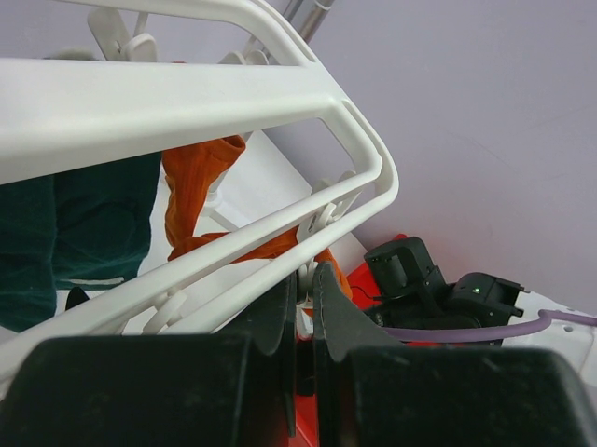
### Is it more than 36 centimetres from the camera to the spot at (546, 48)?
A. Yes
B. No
A

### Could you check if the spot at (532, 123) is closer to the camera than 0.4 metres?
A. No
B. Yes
A

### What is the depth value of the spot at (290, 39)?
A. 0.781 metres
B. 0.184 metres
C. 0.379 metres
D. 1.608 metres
B

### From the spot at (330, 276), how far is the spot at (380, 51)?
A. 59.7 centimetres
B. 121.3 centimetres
A

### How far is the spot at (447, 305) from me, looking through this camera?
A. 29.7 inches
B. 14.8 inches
B

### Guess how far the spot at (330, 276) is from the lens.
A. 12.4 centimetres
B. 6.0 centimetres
A

